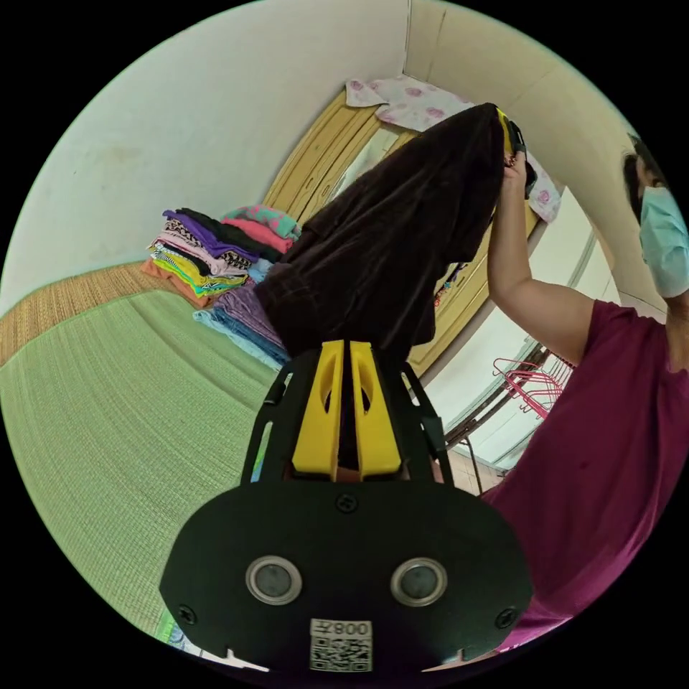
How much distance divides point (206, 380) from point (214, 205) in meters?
1.411

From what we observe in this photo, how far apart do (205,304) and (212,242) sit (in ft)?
1.043

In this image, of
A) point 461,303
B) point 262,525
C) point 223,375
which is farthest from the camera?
point 461,303

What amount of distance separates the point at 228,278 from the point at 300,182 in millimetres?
1189

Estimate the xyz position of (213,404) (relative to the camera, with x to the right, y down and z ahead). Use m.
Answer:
(-0.434, 0.172, 0.560)

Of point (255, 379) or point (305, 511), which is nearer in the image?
point (305, 511)

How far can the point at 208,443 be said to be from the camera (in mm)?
460

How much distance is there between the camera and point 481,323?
1.747 m

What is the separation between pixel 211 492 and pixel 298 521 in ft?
1.829

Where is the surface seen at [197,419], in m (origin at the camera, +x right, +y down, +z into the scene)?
(-0.451, 0.204, 0.488)

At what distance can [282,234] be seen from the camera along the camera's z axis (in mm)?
1129

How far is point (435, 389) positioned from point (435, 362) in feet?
0.954

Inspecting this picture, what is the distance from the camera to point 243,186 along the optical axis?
1198mm

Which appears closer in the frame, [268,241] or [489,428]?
[268,241]

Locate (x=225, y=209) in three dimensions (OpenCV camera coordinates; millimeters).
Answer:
(-1007, -1164, 1241)

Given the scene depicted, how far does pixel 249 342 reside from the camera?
0.817 m

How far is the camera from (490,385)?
6.712ft

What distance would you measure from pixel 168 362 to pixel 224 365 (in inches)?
8.64

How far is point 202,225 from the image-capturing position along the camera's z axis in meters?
0.712

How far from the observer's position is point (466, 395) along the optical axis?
6.894 feet

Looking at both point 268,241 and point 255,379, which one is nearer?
point 255,379

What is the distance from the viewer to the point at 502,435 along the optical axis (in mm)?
2446

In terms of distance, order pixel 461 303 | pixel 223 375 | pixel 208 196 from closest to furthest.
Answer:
pixel 223 375
pixel 208 196
pixel 461 303
